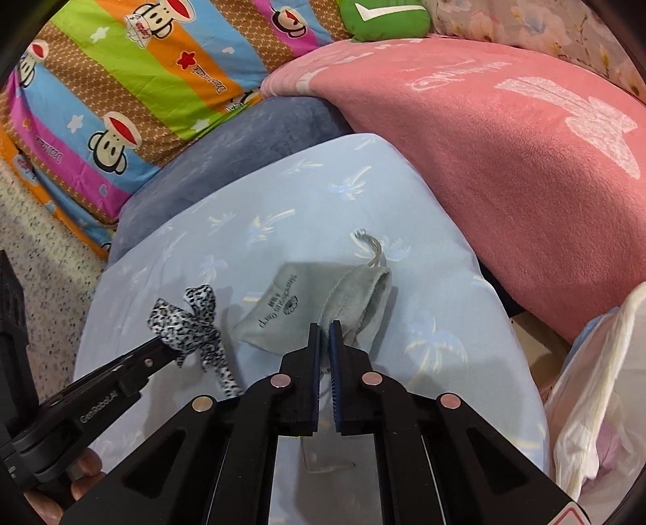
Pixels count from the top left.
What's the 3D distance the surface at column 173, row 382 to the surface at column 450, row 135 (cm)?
40.3
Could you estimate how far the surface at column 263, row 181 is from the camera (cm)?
30.9
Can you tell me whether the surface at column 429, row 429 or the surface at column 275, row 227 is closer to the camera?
surface at column 429, row 429
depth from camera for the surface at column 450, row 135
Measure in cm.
24.7
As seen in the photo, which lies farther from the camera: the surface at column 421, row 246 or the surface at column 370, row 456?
surface at column 421, row 246
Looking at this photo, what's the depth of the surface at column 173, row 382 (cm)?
18.1
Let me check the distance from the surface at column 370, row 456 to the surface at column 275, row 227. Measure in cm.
21.0
